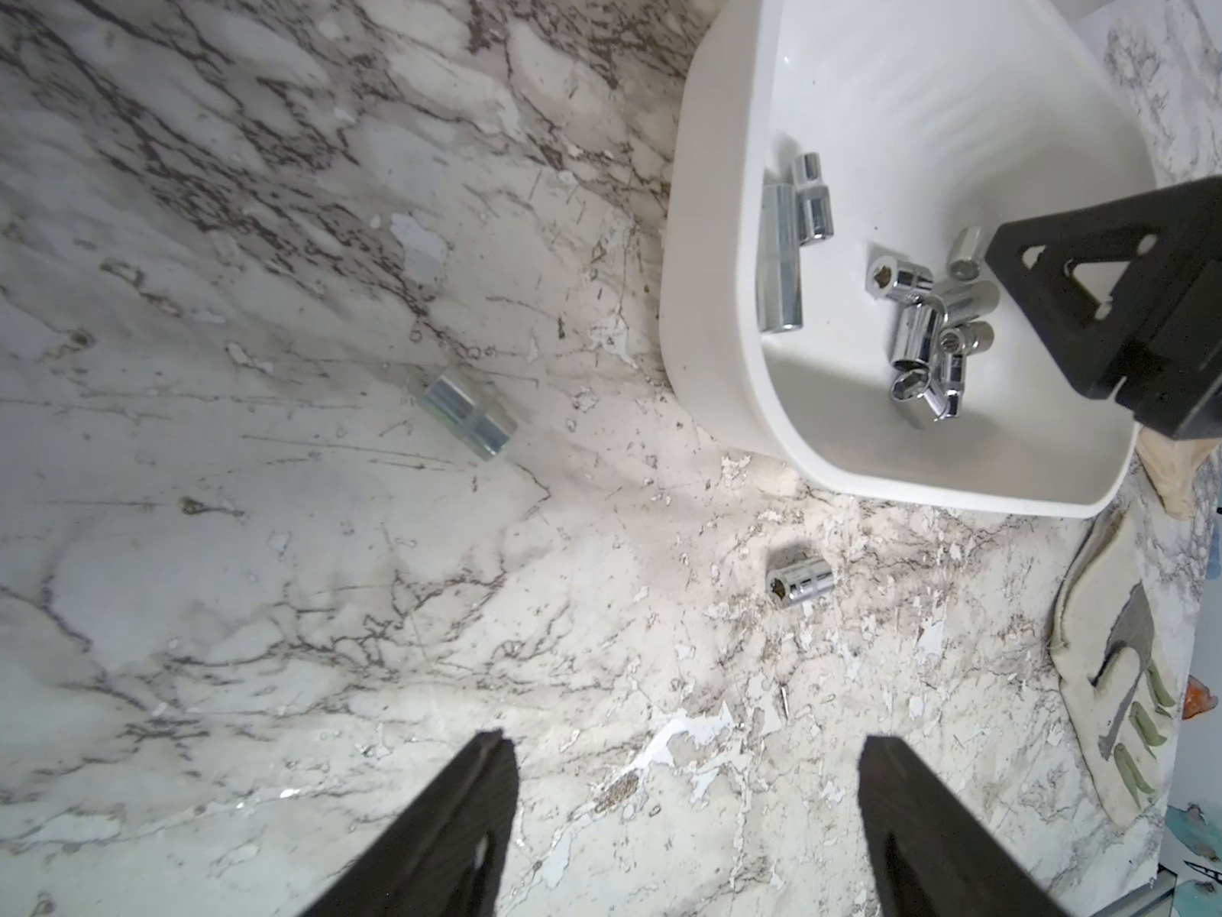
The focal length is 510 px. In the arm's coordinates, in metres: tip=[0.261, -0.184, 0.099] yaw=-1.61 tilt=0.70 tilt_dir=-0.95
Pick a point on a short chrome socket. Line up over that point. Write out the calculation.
Short chrome socket: at (798, 583)
Going straight down, the gripper lands at: (535, 618)
Gap right in the image ≈ 0.107 m
Gap up in the image ≈ -0.003 m
Image right, in the arm's axes = (cos(yaw), sin(yaw)) = (cos(-1.61), sin(-1.61)) = (-0.039, -0.999)
Image up, in the arm's axes = (-sin(yaw), cos(yaw)) = (0.999, -0.039)
Move = gap right · image right + gap up · image up = 0.107 · (-0.039, -0.999) + (-0.003) · (0.999, -0.039) = (-0.007, -0.107) m
New position = tip + move = (0.261, -0.184) + (-0.007, -0.107) = (0.254, -0.291) m
Length of the move = √((-0.007)² + (-0.107)²) = 0.107 m
Lined up already (within 0.02 m)? 0.107 ≥ 0.02, so no
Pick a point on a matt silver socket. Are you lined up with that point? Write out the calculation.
Matt silver socket: at (469, 416)
Going straight down, the gripper lands at: (535, 618)
Gap right in the image ≈ -0.021 m
Gap up in the image ≈ 0.061 m
Image right, in the arm's axes = (cos(yaw), sin(yaw)) = (cos(-1.61), sin(-1.61)) = (-0.039, -0.999)
Image up, in the arm's axes = (-sin(yaw), cos(yaw)) = (0.999, -0.039)
Move = gap right · image right + gap up · image up = -0.021 · (-0.039, -0.999) + 0.061 · (0.999, -0.039) = (0.062, 0.019) m
New position = tip + move = (0.261, -0.184) + (0.062, 0.019) = (0.323, -0.165) m
Length of the move = √(0.062² + 0.019²) = 0.065 m
Lined up (within 0.02 m)? 0.065 ≥ 0.02, so no
